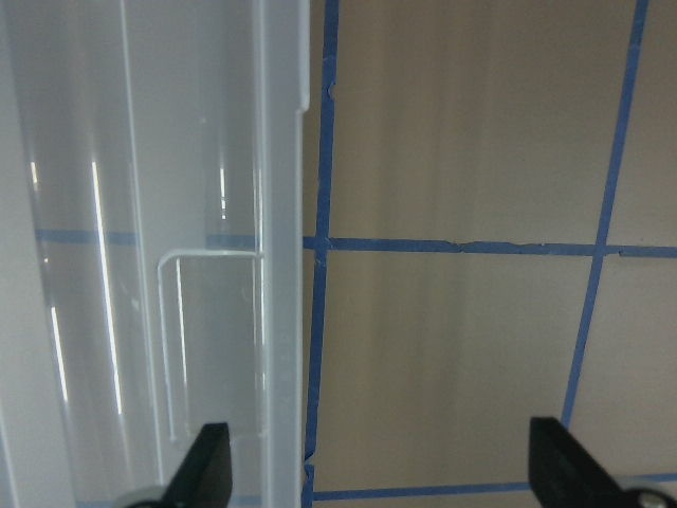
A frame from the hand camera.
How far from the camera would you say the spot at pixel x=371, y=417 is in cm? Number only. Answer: 43.4
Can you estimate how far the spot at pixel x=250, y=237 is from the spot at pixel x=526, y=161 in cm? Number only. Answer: 22.5
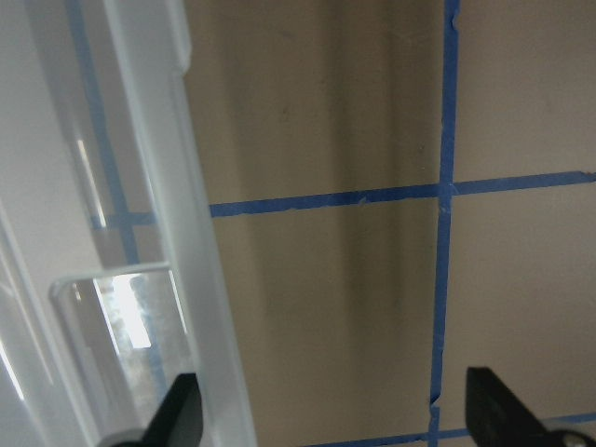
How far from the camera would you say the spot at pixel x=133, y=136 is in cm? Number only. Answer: 29.2
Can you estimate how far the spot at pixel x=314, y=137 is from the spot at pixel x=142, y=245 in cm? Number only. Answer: 14.8
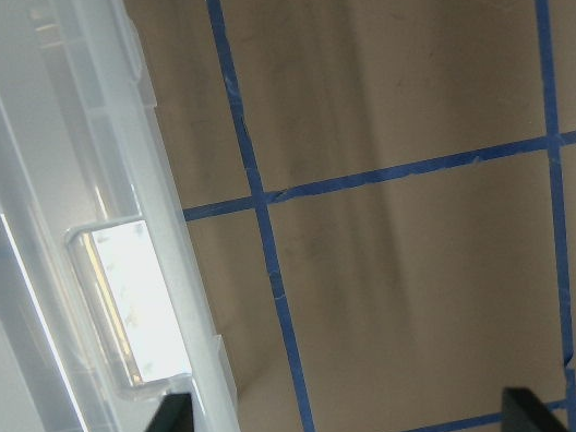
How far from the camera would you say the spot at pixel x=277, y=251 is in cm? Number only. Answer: 41.1
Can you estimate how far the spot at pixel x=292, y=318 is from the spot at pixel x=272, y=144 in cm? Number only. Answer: 14.5
